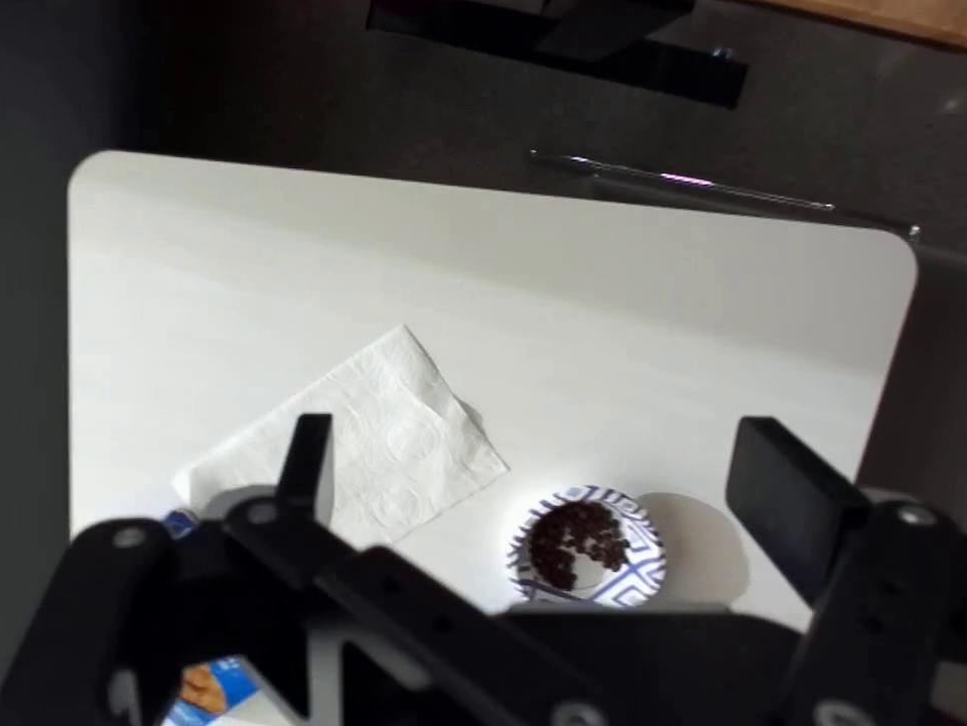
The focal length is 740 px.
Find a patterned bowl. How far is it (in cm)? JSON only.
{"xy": [610, 588], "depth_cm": 73.9}
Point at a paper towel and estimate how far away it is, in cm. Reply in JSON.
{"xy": [418, 460], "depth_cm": 71.8}
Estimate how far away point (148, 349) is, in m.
0.705
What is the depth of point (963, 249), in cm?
131.0
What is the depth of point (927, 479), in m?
0.859
